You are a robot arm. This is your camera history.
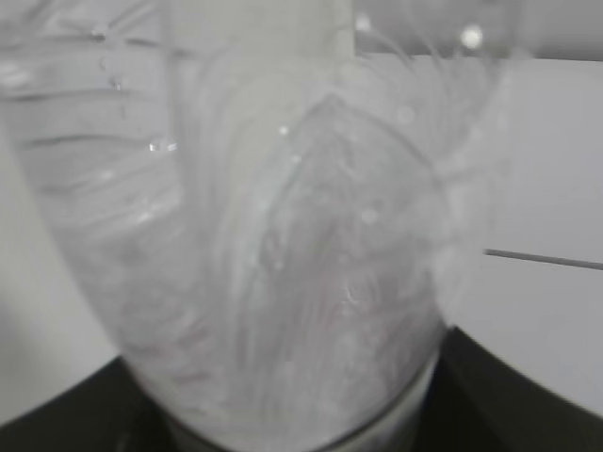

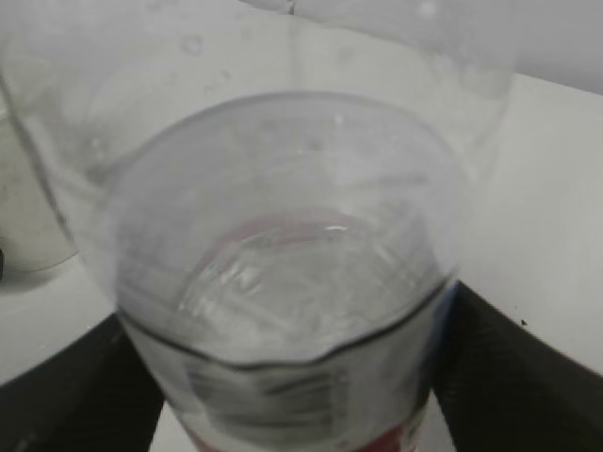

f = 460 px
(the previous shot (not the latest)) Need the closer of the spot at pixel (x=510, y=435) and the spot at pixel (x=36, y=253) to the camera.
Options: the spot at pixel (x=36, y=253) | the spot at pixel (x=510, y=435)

the spot at pixel (x=510, y=435)

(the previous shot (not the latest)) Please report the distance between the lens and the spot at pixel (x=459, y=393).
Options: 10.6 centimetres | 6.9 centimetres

6.9 centimetres

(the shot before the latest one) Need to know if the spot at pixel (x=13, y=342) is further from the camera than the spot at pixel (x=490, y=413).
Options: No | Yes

Yes

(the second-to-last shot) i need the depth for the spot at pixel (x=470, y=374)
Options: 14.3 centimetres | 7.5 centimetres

7.5 centimetres

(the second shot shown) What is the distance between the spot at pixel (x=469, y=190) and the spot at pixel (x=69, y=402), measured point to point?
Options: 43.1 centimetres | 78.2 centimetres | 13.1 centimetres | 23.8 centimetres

23.8 centimetres

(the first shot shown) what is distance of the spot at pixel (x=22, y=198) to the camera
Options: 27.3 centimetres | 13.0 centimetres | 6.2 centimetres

27.3 centimetres

